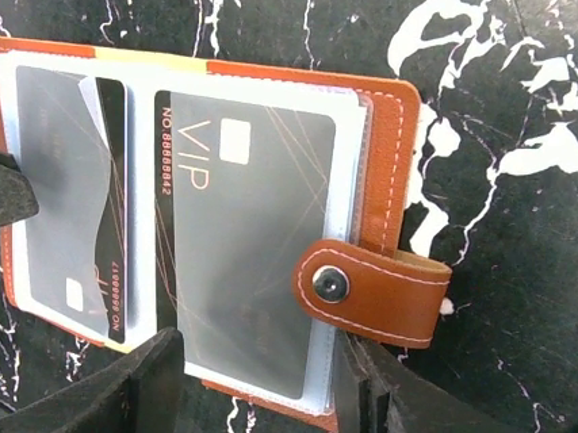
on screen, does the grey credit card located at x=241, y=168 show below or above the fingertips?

above

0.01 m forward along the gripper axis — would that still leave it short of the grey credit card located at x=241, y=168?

yes

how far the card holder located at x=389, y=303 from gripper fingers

40 mm

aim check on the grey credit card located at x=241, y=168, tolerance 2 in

yes

